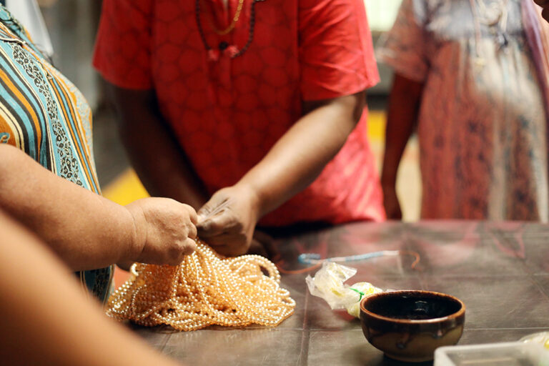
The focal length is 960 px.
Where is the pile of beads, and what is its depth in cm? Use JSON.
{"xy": [204, 293], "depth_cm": 125.8}
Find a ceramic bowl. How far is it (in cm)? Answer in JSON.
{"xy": [412, 322], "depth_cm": 105.3}
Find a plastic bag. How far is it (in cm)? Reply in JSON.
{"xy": [338, 289], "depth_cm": 121.7}
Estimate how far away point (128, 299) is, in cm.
126.7
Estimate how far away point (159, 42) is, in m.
1.525
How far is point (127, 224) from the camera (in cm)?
111.1
